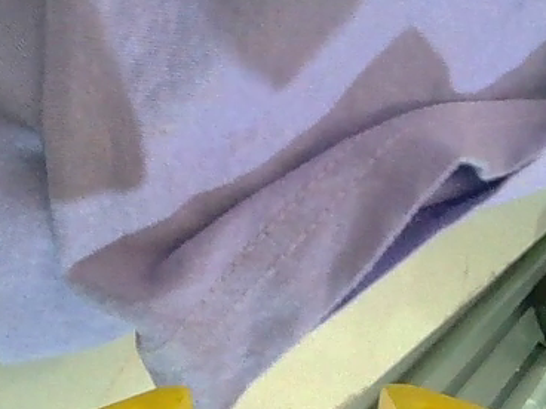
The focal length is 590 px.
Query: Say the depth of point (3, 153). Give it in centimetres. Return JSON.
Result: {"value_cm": 11.1}
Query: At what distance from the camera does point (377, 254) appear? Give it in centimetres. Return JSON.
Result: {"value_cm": 12.8}
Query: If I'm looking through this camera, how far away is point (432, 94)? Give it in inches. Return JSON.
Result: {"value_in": 5.7}
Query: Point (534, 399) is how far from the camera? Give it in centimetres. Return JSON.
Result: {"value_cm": 34.1}
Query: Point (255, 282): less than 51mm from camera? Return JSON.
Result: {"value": false}
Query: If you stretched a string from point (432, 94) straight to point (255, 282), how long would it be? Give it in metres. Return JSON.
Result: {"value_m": 0.065}
